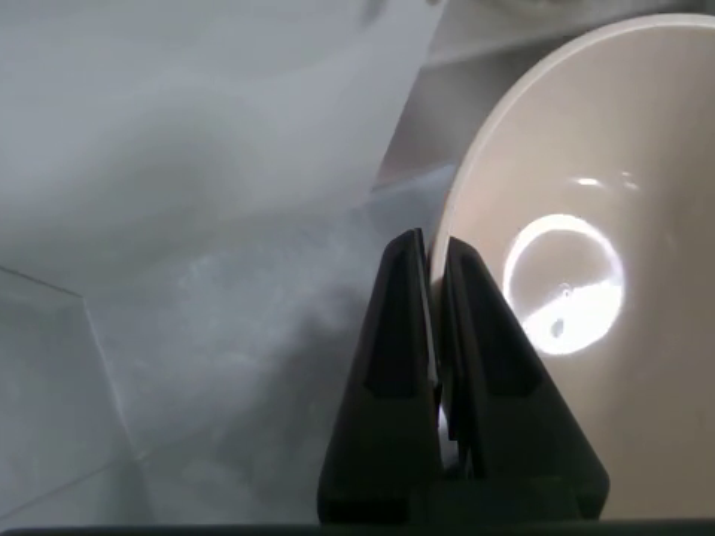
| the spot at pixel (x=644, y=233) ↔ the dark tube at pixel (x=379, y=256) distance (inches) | not in frame |
| viewer distance to the spot at pixel (x=29, y=361) (inches) | 20.5 |
| camera-to-large bowl at pixel (x=665, y=268) distance (inches) | 6.4 |
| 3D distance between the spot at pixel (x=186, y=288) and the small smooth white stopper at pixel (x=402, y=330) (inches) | no small smooth white stopper in this image |
| the spot at pixel (x=675, y=274) camera depth (inches) | 6.4 |
